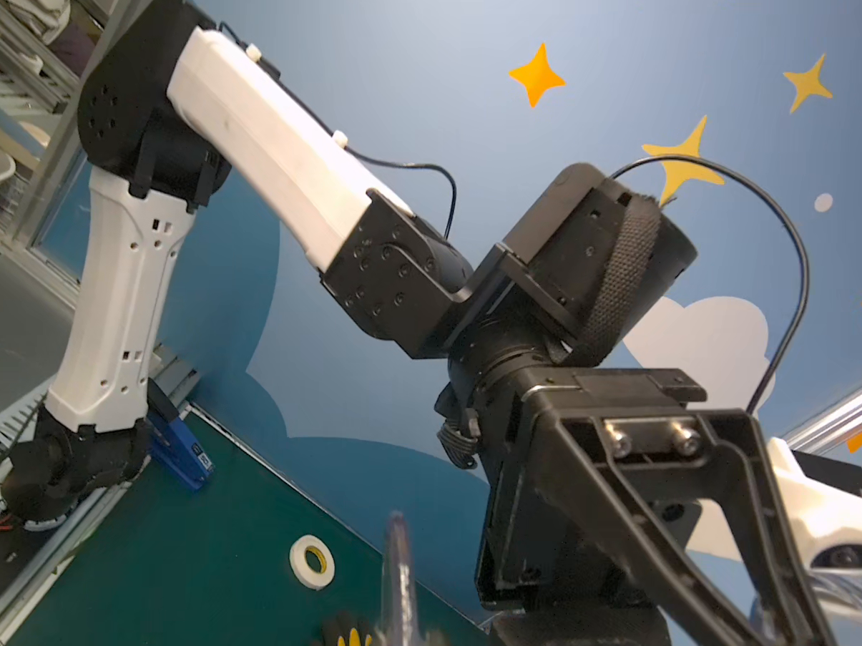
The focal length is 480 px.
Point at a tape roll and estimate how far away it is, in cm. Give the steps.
Pixel: (313, 561)
Endpoints: (295, 541), (328, 585)
Size in the image = √((328 - 295)² + (585 - 541)²) = 55 px
Actual size ≈ 7.9 cm
Distance = focal length · actual size / size in the image = 480 · 7.9 / 55 = 68.9 cm
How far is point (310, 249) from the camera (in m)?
0.277
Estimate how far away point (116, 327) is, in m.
0.389
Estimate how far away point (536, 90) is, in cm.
57.6
